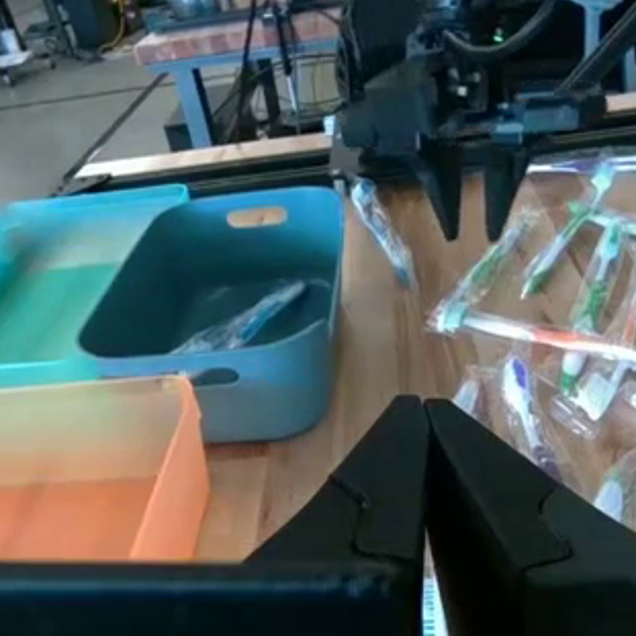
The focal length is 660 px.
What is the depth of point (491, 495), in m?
0.072
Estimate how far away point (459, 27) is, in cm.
41.5
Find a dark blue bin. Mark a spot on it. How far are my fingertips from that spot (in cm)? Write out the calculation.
Where the fingertips would meet: pixel (423, 440), depth ≈ 11.0 cm
Dark blue bin: pixel (228, 246), depth ≈ 52.8 cm
Ahead = object depth - fingertip depth = 52.8 - 11.0 = 41.8 cm
Right of the fingertips ≈ -11.7 cm
Down from the fingertips ≈ -8.2 cm
Distance = sqrt(ahead^2 + right^2 + down^2) = sqrt(41.8^2 + (-11.7)^2 + (-8.2)^2) = 44.2 cm
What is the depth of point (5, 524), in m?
0.370
